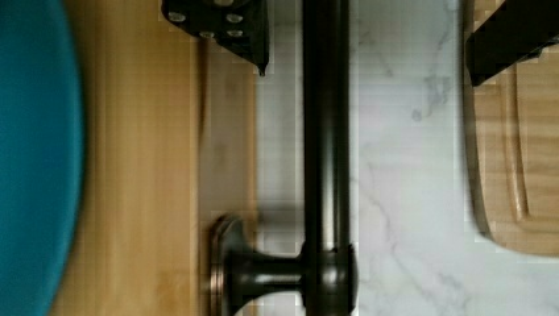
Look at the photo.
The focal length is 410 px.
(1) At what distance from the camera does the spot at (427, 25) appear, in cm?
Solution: 26.3 centimetres
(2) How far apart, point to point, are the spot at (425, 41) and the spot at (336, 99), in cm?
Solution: 11.6 centimetres
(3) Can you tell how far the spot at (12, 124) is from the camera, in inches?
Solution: 5.8 inches
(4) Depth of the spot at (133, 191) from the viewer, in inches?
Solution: 5.8 inches
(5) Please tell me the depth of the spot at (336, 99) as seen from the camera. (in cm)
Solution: 18.1 centimetres
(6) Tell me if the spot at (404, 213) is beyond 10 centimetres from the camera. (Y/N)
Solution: Y
